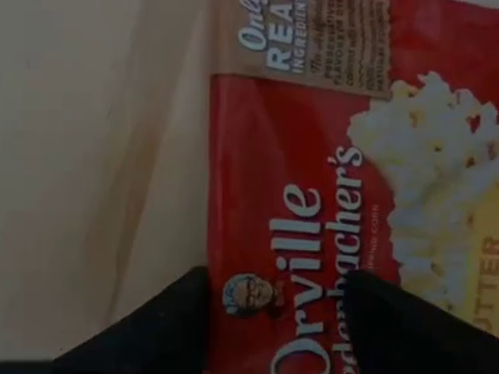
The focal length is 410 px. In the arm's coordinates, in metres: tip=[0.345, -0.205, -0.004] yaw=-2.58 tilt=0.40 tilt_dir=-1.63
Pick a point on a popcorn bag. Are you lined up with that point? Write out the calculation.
Popcorn bag: at (394, 94)
Spot straight below the gripper: (283, 289)
Gap right in the image ~ 0.031 m
Gap up in the image ~ 0.053 m
Image right, in the arm's axes = (cos(yaw), sin(yaw)) = (cos(-2.58), sin(-2.58)) = (-0.846, -0.533)
Image up, in the arm's axes = (-sin(yaw), cos(yaw)) = (0.533, -0.846)
Move = gap right * image right + gap up * image up = 0.031 * (-0.846, -0.533) + 0.053 * (0.533, -0.846) = (0.002, -0.061) m
Goal = tip + move = (0.345, -0.205) + (0.002, -0.061) = (0.347, -0.266) m
Distance to move = sqrt(0.002**2 + (-0.061)**2) = 0.061 m
Lined up (within 0.02 m)? 0.061 >= 0.02, so no
